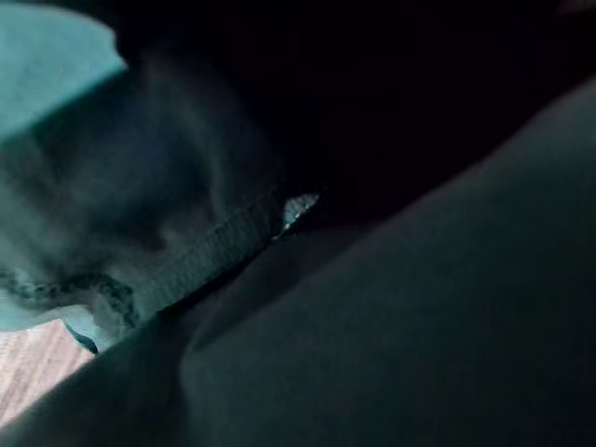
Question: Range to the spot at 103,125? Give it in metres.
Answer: 0.081 m, roughly.

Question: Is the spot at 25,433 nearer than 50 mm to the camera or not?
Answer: no

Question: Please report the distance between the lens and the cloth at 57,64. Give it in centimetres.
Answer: The camera is 7.2 cm from the cloth at 57,64.

